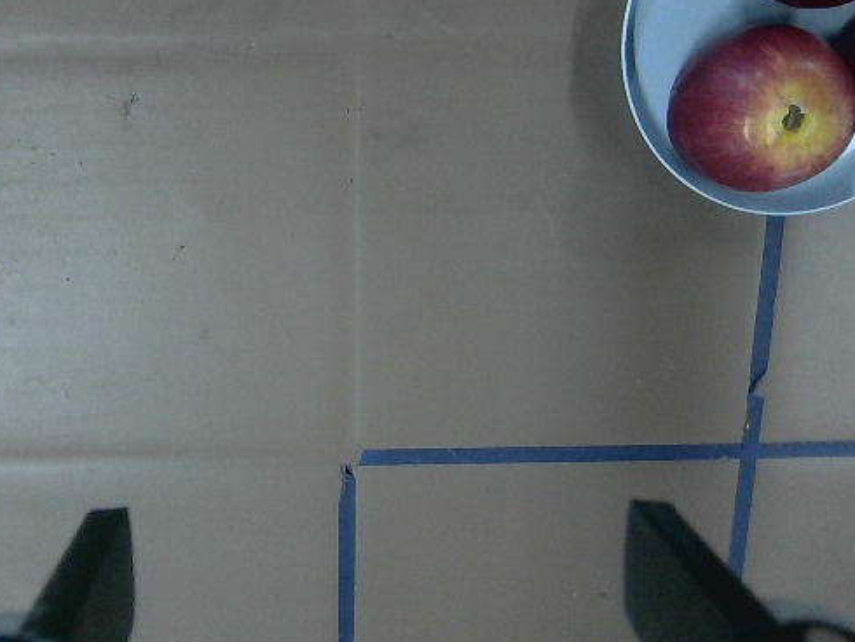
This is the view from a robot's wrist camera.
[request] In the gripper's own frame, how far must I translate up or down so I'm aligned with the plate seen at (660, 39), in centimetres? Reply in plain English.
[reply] For the arm to point straight at the plate seen at (660, 39), its up/down shift in the gripper's frame is 13.4 cm up.
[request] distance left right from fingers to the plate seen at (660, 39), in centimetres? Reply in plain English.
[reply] The sideways correction needed to align the end effector with the plate seen at (660, 39) is 16.7 cm to the right.
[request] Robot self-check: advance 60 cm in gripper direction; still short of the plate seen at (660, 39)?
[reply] nope
